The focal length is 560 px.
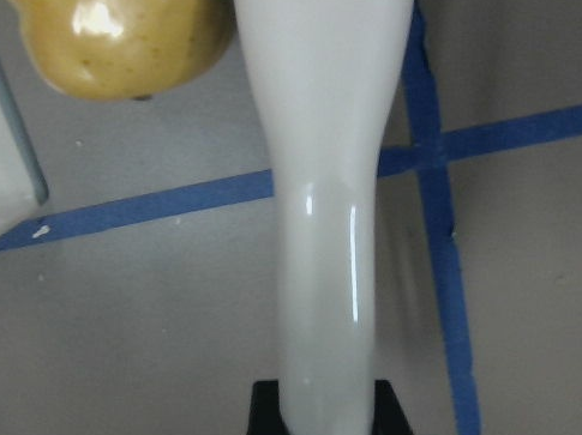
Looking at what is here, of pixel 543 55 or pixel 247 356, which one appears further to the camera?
pixel 247 356

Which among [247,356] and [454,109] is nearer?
[454,109]

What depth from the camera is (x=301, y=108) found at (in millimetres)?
115

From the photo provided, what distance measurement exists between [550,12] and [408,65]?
0.140ft

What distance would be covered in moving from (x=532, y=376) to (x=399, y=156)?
0.342 feet

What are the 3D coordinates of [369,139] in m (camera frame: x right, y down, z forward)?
(0.017, -0.017, 0.119)

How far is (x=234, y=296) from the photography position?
20.9 cm

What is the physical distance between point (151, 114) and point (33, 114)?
0.04 m

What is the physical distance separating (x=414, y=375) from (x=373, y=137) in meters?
0.13

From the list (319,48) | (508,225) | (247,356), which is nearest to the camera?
(319,48)

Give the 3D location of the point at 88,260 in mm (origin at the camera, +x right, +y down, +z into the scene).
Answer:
(-76, 16, 207)

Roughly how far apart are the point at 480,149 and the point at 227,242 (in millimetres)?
92

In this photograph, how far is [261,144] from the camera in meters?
0.18

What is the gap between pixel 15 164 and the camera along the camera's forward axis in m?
0.19

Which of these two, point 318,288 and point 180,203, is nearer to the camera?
point 318,288

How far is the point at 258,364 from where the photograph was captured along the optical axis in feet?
0.73

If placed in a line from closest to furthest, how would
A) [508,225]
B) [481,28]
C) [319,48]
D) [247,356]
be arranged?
[319,48] → [481,28] → [508,225] → [247,356]

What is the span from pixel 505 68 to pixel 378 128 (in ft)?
0.24

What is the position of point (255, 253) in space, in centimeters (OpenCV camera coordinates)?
(-1.3, 1.3, 20.2)

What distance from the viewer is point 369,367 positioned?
12.7 cm

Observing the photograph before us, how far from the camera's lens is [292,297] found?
0.13 metres

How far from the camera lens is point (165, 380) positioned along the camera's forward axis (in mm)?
228

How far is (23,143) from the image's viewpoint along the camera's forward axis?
0.19 meters
